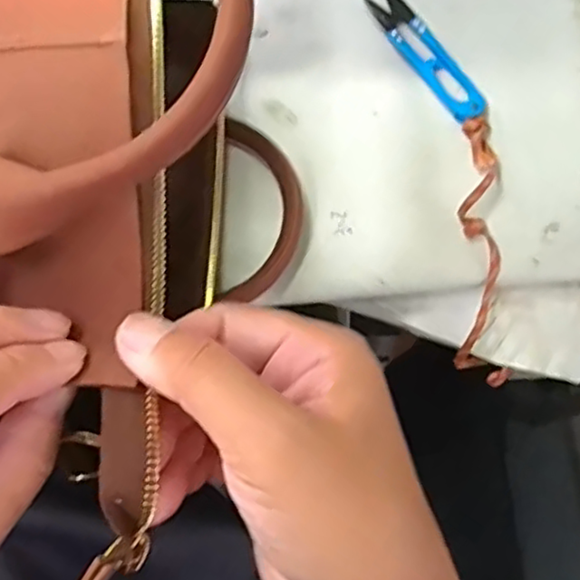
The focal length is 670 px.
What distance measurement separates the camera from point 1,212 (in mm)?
204

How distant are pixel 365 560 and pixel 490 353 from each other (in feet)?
0.60

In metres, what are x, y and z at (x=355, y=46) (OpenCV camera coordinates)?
(0.036, -0.135, 0.370)

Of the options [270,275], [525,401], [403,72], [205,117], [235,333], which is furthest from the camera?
[525,401]

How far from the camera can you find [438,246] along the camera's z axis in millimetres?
335

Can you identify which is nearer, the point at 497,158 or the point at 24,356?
the point at 24,356

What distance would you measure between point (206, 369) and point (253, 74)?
0.22m

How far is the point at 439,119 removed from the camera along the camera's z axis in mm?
351

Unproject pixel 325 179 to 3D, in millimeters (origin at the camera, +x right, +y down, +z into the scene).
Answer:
(19, -57, 349)

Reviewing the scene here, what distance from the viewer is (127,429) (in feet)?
0.69

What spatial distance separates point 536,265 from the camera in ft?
1.08

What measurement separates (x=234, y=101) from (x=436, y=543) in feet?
0.81

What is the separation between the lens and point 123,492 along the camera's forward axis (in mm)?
206

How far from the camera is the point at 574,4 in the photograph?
14.18 inches

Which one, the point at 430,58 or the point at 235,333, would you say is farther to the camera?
the point at 430,58

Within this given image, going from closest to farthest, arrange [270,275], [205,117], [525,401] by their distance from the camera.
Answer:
[205,117] → [270,275] → [525,401]

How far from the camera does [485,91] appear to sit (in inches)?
14.14

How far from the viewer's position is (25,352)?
0.662 feet

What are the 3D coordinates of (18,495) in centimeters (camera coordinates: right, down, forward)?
(-8.2, 6.2, 20.6)

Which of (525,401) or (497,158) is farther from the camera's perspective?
(525,401)

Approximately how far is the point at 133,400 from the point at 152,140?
0.08 metres

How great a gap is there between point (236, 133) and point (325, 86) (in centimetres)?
6.2
